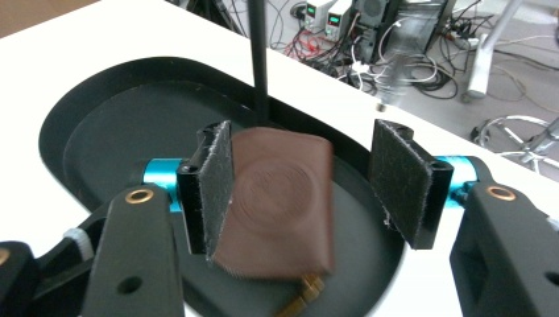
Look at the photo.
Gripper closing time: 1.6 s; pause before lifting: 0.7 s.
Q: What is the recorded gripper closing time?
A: The recorded gripper closing time is 1.6 s.
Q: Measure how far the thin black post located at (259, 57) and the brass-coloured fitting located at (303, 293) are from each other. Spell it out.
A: Sixteen centimetres
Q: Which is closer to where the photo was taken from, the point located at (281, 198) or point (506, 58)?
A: The point located at (281, 198)
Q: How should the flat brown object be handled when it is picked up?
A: Grip it gently by opposite sides.
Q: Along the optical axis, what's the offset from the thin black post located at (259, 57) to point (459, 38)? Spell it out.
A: One hundred thirty-three centimetres
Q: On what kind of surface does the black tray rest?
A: The black tray rests on a white, flat tabletop.
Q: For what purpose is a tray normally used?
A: A tray is normally used for holding or carrying items.
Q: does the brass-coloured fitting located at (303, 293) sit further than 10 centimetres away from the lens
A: Yes
